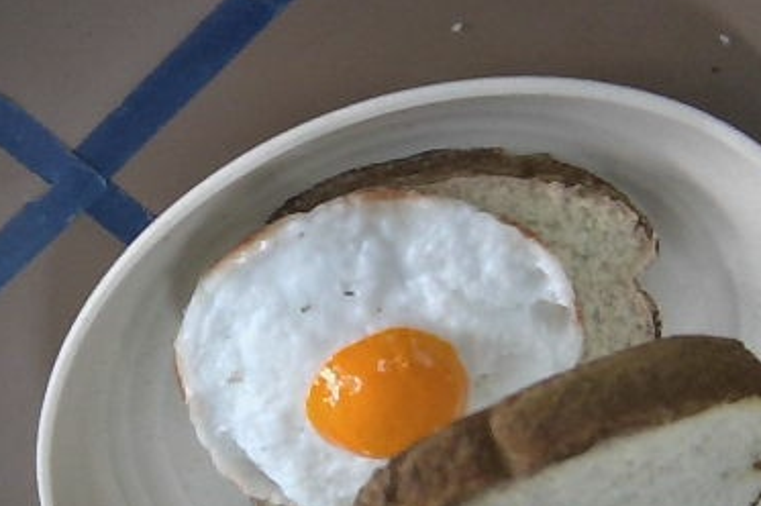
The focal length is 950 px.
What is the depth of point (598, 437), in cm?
15.5
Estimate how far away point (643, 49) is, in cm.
20.7
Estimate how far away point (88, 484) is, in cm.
22.5
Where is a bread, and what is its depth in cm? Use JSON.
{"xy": [568, 498], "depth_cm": 16.1}
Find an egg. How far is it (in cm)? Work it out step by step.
Pixel: (382, 313)
Endpoints: (205, 443), (518, 228)
Size in the image = √((518 − 205)² + (443 − 228)²) = 380 px
True size ≈ 8.5 cm
Distance from the camera = focal length × true size ÷ size in the image = 950 × 8.5 ÷ 380 = 21.2 cm
